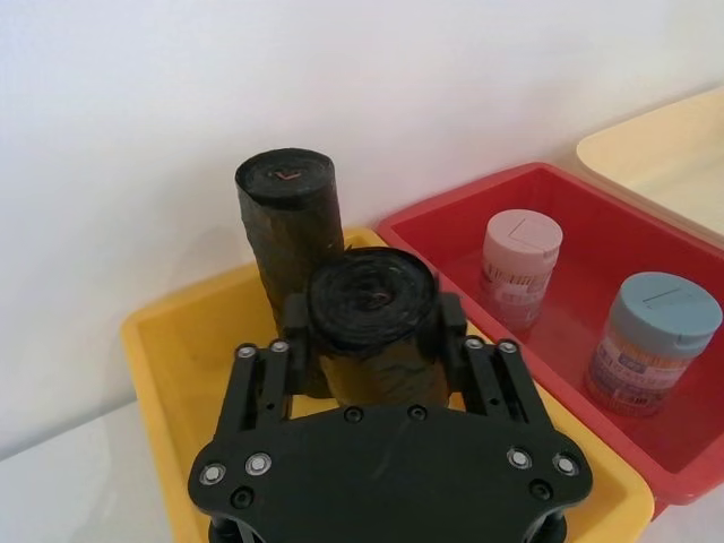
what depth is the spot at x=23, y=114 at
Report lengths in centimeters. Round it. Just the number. 20
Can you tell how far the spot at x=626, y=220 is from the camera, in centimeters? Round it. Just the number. 34
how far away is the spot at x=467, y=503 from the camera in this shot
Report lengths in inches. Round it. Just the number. 4
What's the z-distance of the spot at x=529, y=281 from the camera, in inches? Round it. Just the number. 12
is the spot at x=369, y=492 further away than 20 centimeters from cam No
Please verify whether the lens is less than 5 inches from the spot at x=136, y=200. No
